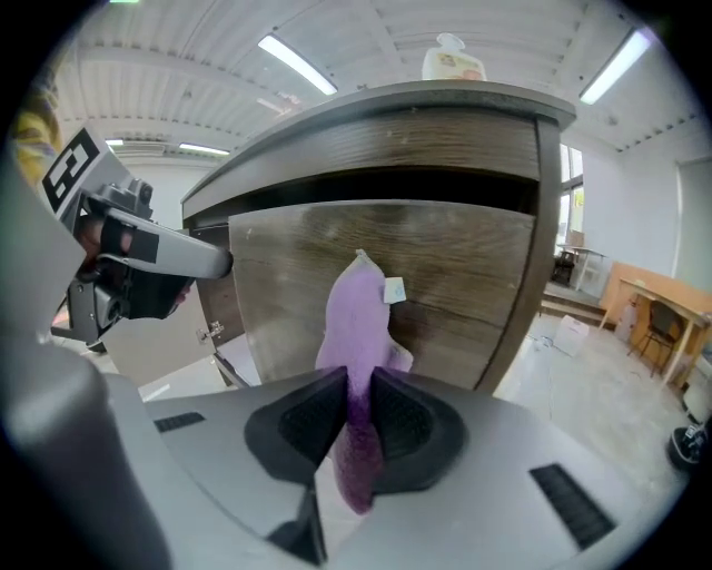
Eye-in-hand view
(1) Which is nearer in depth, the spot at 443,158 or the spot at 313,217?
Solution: The spot at 443,158
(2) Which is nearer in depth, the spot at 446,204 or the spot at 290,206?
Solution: The spot at 446,204
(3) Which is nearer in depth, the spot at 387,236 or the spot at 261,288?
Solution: The spot at 387,236
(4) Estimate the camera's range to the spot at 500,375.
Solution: 10.4 centimeters
